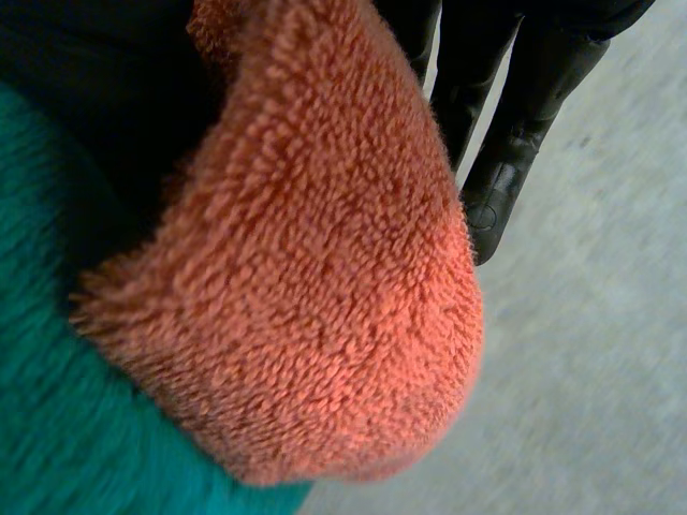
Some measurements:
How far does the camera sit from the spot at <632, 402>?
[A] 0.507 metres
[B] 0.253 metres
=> A
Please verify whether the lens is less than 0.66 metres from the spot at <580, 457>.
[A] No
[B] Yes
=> B
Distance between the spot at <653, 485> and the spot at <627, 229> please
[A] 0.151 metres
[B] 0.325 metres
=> B
